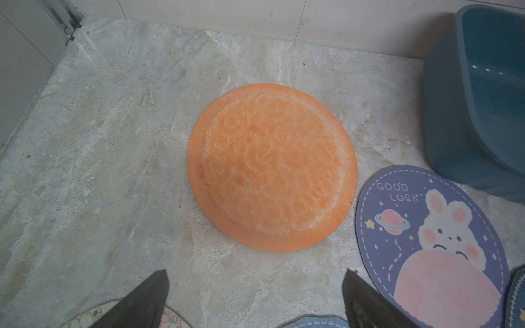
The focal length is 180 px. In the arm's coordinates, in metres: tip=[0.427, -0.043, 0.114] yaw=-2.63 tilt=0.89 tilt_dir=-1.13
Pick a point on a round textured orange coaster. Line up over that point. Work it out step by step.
Round textured orange coaster: pixel (272, 165)
Going straight down, the gripper lands at: (248, 264)
Offset right in the image ~ 0.026 m
Offset up in the image ~ 0.102 m
Image right, in the arm's axes = (cos(yaw), sin(yaw)) = (cos(-2.63), sin(-2.63)) = (-0.872, -0.490)
Image up, in the arm's axes = (-sin(yaw), cos(yaw)) = (0.490, -0.872)
Move = offset right * image right + offset up * image up = 0.026 * (-0.872, -0.490) + 0.102 * (0.490, -0.872) = (0.027, -0.102) m
Target = tip + move = (0.427, -0.043) + (0.027, -0.102) = (0.454, -0.145) m
Distance to move = sqrt(0.027**2 + (-0.102)**2) = 0.106 m
Lined up to begin with (within 0.02 m)? 0.106 >= 0.02, so no
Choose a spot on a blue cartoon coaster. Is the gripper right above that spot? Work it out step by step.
Blue cartoon coaster: pixel (431, 247)
Going straight down, the gripper lands at: (248, 264)
Offset right in the image ~ 0.208 m
Offset up in the image ~ 0.015 m
Image right, in the arm's axes = (cos(yaw), sin(yaw)) = (cos(-2.63), sin(-2.63)) = (-0.872, -0.490)
Image up, in the arm's axes = (-sin(yaw), cos(yaw)) = (0.490, -0.872)
Move = offset right * image right + offset up * image up = 0.208 * (-0.872, -0.490) + 0.015 * (0.490, -0.872) = (-0.174, -0.115) m
Target = tip + move = (0.427, -0.043) + (-0.174, -0.115) = (0.253, -0.158) m
Distance to move = sqrt((-0.174)**2 + (-0.115)**2) = 0.209 m
Lined up (within 0.02 m)? 0.209 >= 0.02, so no
